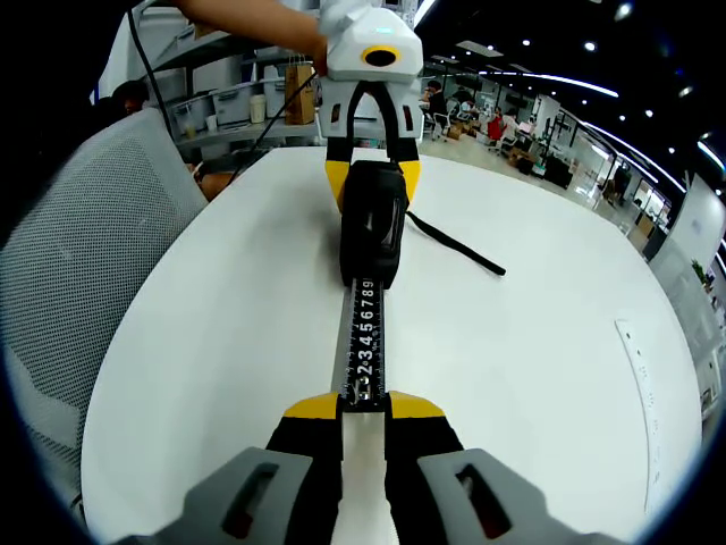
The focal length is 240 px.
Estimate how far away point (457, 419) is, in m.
0.127
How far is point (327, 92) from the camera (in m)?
0.163
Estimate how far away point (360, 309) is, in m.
0.159
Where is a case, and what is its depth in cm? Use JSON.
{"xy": [374, 234], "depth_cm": 16.3}
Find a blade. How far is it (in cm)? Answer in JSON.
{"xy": [363, 336], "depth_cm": 14.6}
